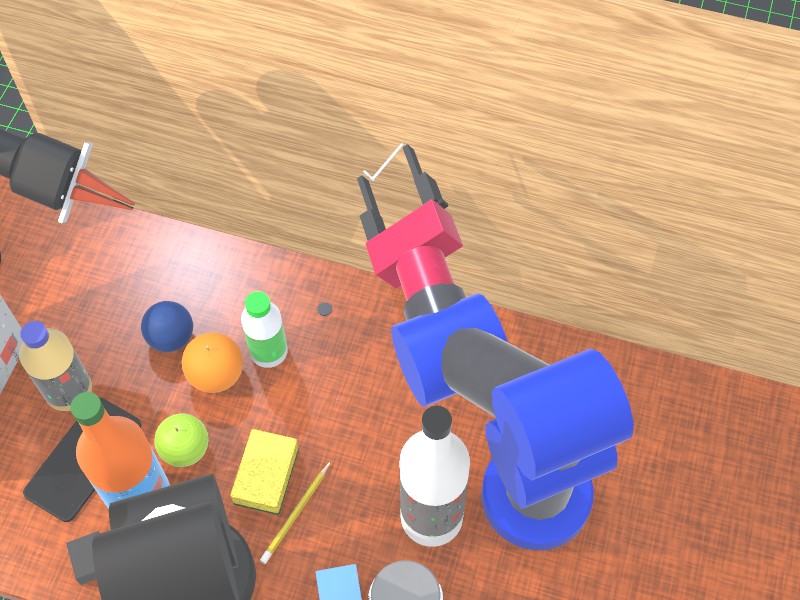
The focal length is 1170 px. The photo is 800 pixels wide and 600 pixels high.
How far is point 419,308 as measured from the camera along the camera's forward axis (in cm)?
138.5

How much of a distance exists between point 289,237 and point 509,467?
0.94m

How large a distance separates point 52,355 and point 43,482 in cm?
16.9

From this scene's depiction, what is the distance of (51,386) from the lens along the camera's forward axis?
4.710 feet

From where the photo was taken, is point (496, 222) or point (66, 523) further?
point (496, 222)

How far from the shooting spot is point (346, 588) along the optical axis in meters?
1.34

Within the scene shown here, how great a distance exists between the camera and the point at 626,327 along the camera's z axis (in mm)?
2009

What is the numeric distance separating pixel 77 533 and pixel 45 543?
1.54 inches

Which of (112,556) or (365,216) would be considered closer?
(112,556)

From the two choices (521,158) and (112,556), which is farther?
(521,158)

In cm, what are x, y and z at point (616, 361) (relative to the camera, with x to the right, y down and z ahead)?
(28.2, 8.0, 153.1)

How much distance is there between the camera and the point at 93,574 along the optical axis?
54.31 inches

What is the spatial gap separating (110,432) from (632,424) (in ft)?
1.76

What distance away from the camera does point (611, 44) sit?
143.5 cm

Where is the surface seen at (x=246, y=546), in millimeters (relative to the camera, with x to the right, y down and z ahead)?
(-181, 290, 1381)

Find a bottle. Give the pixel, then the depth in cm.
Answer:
[114,452], 123.9 cm

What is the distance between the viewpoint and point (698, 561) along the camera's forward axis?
1.40m

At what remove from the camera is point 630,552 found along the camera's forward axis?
140.8 cm
